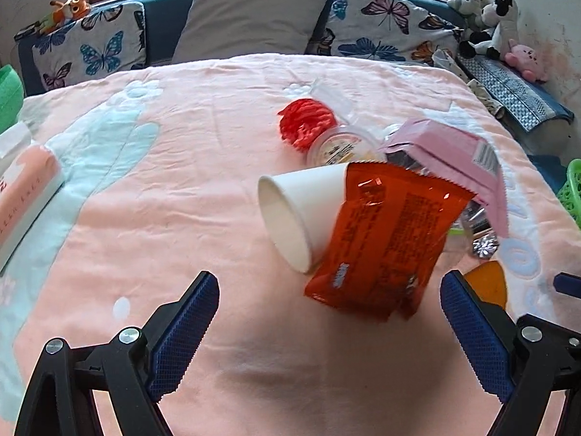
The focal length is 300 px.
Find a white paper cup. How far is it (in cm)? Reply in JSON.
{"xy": [294, 212], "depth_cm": 18.9}
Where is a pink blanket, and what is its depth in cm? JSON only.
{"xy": [85, 202], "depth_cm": 24.0}
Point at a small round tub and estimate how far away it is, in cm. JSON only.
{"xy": [342, 149], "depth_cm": 26.2}
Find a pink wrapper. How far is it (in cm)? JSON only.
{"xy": [453, 153], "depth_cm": 21.4}
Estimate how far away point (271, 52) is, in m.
0.966
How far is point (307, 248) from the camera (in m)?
0.189
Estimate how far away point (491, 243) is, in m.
0.235
